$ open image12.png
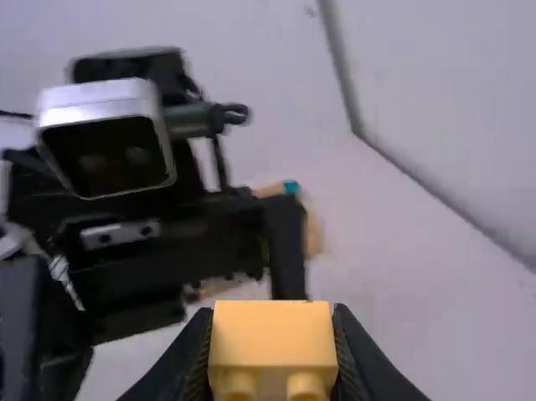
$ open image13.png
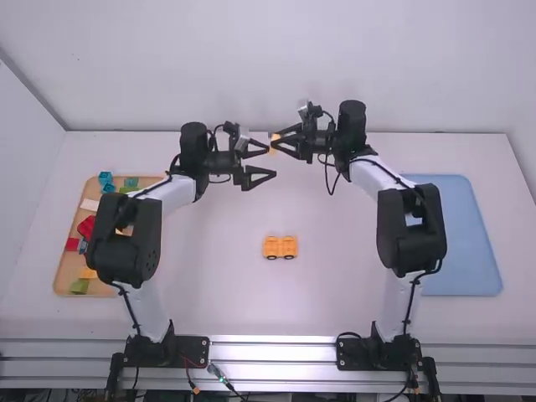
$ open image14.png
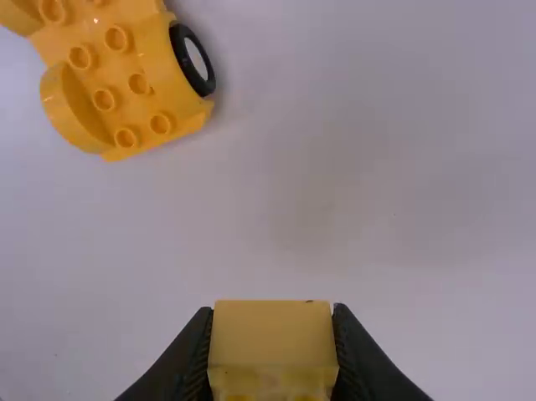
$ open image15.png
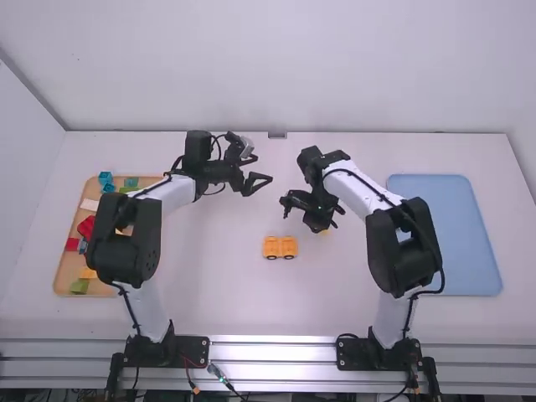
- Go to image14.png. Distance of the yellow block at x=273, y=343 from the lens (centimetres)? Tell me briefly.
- Depth: 8.1 centimeters.
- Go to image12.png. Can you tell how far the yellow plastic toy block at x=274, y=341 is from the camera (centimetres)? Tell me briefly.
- I'd estimate 8.1 centimeters.
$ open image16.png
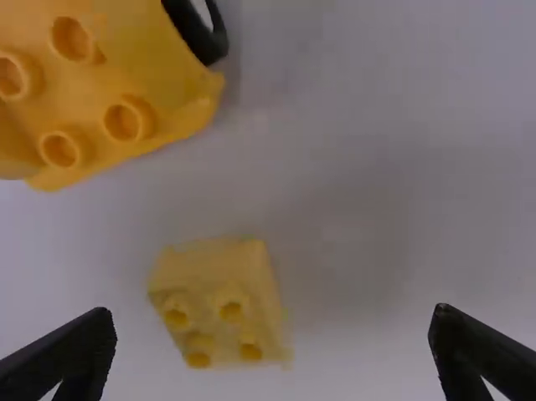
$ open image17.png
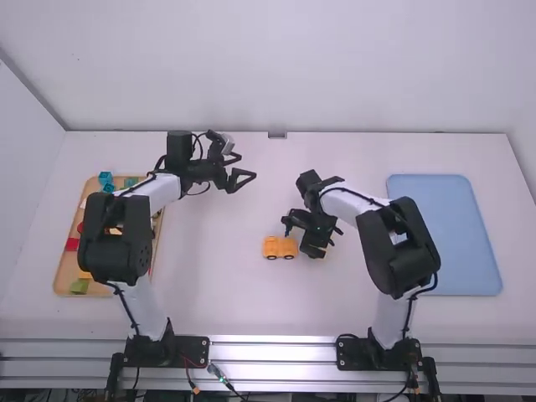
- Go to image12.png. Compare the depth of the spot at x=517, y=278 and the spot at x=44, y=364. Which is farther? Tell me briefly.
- The spot at x=517, y=278 is further away.
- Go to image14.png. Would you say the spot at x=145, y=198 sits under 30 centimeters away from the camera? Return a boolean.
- true
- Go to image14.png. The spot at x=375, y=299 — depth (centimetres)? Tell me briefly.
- Looks like 18.4 centimeters.
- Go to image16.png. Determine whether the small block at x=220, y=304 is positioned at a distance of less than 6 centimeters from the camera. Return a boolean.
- false
